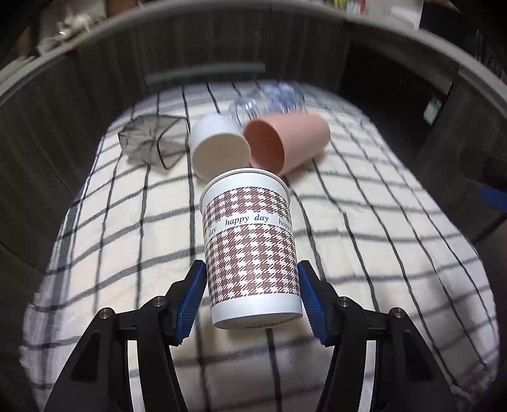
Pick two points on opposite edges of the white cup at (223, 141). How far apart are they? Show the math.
Physical size: about 5.8 cm
Edges: (190, 154), (242, 135)
Apparent size = sqrt((242 - 190)^2 + (154 - 135)^2) = 55 px
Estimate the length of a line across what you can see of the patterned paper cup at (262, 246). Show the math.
Physical size: about 5.3 cm
Edges: (205, 253), (294, 243)
Apparent size = sqrt((294 - 205)^2 + (253 - 243)^2) = 90 px
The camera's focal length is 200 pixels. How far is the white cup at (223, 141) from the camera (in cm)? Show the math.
Distance = focal length * physical size / apparent size = 200 * 5.8 / 55 = 21.1 cm
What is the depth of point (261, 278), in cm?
9.2
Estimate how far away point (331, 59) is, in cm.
69.4
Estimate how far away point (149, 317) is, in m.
0.063
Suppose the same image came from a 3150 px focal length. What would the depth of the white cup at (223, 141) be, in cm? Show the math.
Distance = focal length * physical size / apparent size = 3150 * 5.8 / 55 = 332.2 cm
